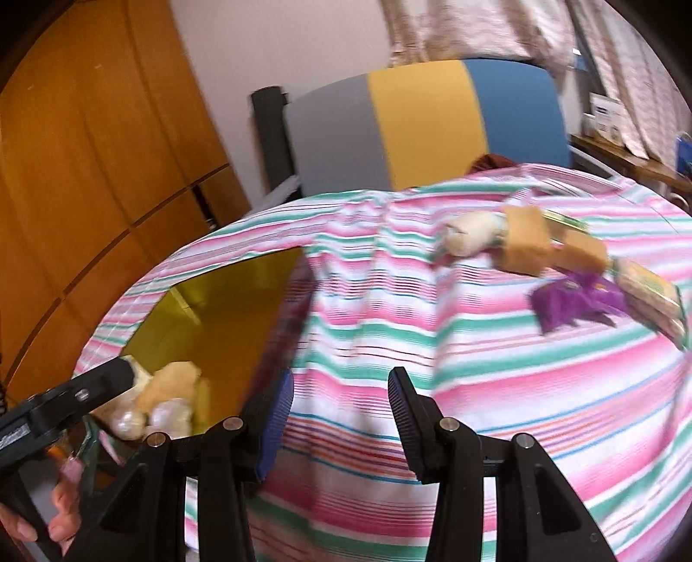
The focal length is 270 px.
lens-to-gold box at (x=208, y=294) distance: 40.2cm
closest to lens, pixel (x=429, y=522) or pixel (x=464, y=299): pixel (x=429, y=522)
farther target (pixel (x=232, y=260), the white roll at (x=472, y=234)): pixel (x=232, y=260)
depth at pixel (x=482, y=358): 18.8cm
